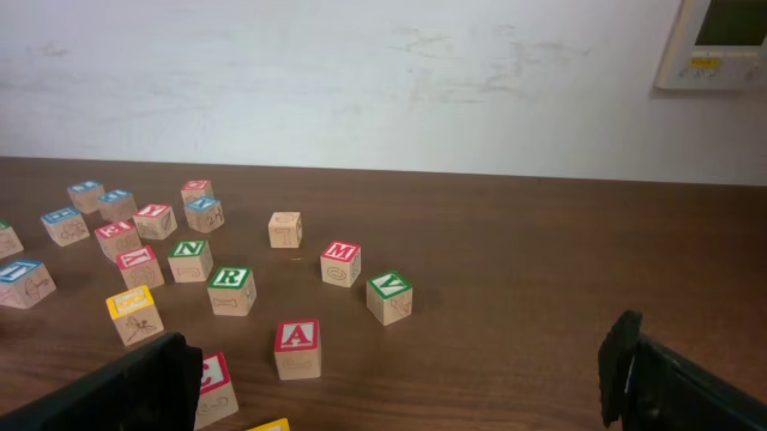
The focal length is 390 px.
**Question:** Right or left: which way to slide the gripper toward the cube located at (342, 256)?
[a] right
[b] left
**Answer:** b

**Question:** How far away along the pointing direction is the block located at (296, 343) from the gripper fingertips?
[a] 8.6 cm
[b] 14.2 cm
**Answer:** b

**Question:** If the gripper were to line up with the block located at (296, 343), would it shift left or right?
[a] right
[b] left
**Answer:** b

**Question:** If the gripper moves 12 cm in the direction it points, is it still short of the cube located at (342, 256), or not?
[a] Yes
[b] No
**Answer:** a

